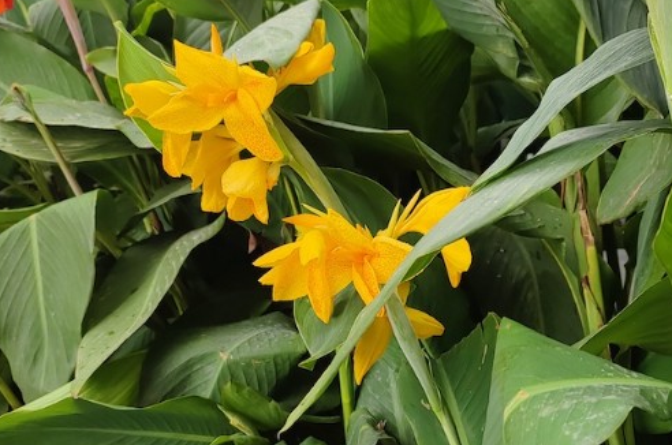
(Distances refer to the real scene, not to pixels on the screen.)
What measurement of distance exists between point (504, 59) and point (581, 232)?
0.44 ft

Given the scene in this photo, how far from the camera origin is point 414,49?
605 mm

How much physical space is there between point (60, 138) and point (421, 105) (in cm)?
29

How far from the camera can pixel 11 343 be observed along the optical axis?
0.64 m

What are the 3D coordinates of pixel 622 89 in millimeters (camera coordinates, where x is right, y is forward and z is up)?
(182, 546, 85)

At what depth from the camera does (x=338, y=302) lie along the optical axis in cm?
53

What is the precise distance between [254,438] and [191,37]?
407 millimetres

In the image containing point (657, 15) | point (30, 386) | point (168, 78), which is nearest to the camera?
point (657, 15)

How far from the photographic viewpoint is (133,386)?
667 mm

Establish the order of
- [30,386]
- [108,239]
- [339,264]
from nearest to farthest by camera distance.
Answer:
[339,264] < [30,386] < [108,239]

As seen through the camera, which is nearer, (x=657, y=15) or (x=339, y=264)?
(x=657, y=15)

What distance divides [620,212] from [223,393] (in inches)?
11.0

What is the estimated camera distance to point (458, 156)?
0.72 metres

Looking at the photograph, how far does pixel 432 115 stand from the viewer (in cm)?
64

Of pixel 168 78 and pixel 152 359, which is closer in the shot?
pixel 168 78

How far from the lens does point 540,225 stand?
0.48 metres

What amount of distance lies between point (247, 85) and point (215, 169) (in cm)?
7

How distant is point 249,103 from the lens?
0.43 metres

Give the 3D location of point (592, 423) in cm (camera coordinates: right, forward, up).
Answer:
(10, 33, -8)

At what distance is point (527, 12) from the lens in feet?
1.79

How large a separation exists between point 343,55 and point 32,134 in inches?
10.2

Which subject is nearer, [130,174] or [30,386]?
[30,386]

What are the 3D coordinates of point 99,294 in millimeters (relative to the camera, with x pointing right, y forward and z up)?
(-182, 667, -55)
